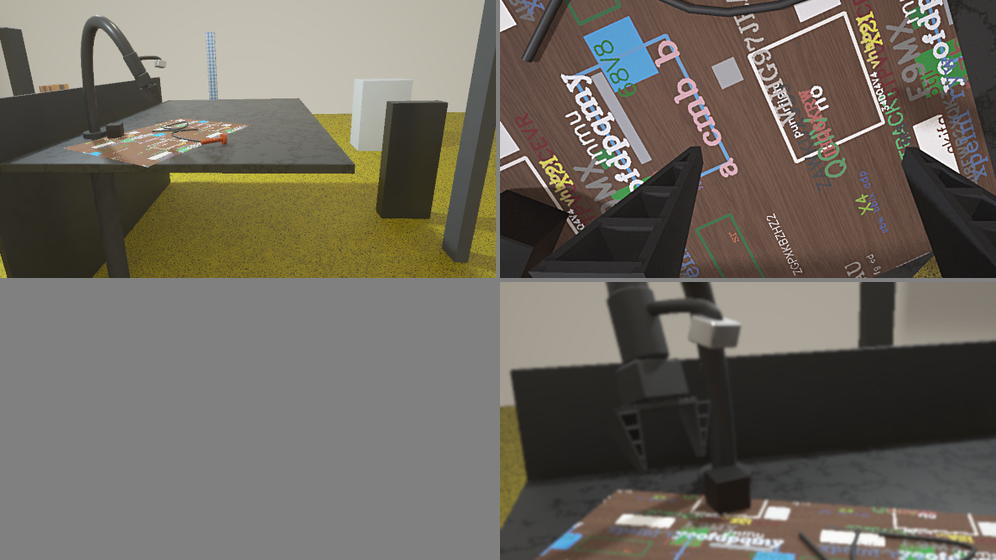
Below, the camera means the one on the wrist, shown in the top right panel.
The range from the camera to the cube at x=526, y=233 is 23.4cm.
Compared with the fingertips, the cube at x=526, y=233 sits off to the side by 19.3cm to the left.
